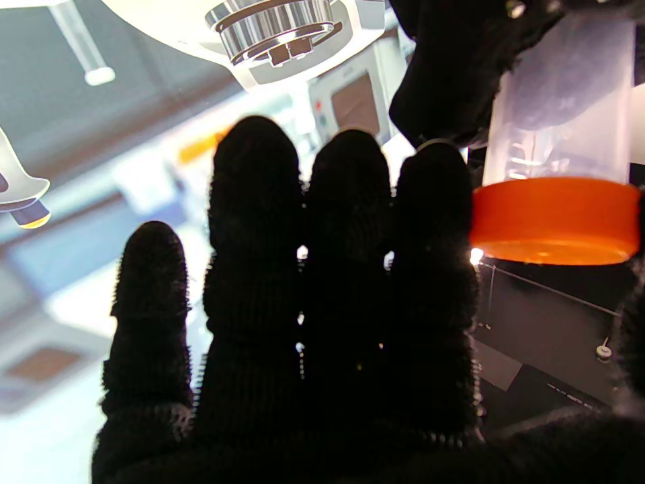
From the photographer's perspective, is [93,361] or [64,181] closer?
[64,181]

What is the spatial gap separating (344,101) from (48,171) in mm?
621

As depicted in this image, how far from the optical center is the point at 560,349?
106.66 inches

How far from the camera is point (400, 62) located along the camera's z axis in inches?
41.09

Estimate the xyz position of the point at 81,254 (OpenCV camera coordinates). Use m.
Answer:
(-0.357, 0.018, 0.540)

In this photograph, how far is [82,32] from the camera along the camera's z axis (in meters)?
0.476

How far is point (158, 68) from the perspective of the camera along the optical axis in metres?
0.549

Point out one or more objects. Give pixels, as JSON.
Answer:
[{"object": "cap", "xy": [556, 219]}]

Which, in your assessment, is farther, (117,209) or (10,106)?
(117,209)

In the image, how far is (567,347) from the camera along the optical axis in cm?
270.5

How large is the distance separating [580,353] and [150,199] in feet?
10.259

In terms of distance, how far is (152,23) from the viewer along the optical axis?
53.0cm

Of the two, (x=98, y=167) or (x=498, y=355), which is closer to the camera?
(x=98, y=167)

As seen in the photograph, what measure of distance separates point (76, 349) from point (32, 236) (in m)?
0.188

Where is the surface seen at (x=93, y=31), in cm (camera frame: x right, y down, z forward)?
(-30.5, -27.9, 48.3)

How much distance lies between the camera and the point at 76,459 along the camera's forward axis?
0.606 metres

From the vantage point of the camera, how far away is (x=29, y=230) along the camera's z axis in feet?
1.611

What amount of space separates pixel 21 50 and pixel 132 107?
0.445 ft
